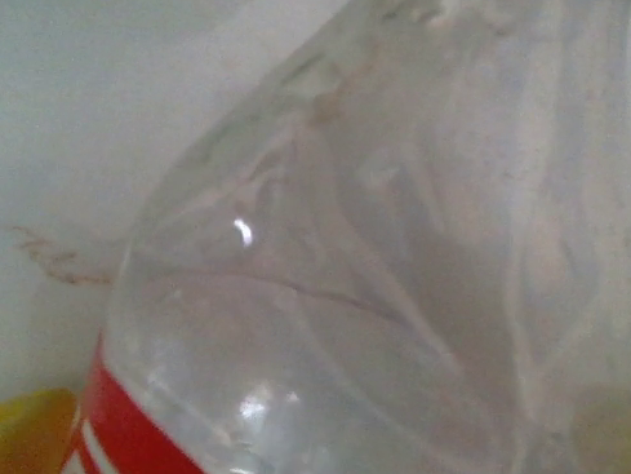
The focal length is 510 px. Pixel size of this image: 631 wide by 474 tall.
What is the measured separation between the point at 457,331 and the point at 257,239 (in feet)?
0.135

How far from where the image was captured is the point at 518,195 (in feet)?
0.317

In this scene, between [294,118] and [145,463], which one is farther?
[294,118]

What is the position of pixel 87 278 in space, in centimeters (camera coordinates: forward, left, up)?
(9.5, 4.3, -0.8)

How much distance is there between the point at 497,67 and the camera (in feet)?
0.314

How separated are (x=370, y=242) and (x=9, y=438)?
66 millimetres

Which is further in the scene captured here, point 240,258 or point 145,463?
point 240,258

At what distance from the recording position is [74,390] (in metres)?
0.099

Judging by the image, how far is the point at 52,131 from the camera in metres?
0.090

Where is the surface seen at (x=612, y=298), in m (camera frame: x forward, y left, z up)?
(0.100, -0.059, -0.012)

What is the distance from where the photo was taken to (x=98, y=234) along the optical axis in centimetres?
9.4

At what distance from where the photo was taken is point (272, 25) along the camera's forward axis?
87 millimetres

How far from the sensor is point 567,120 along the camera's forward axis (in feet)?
0.316

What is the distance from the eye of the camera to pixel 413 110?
0.314ft

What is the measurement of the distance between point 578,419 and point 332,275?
0.052m

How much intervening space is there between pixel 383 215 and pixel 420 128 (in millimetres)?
18

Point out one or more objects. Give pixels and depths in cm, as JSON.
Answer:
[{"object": "red label", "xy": [150, 465], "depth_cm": 6.6}]
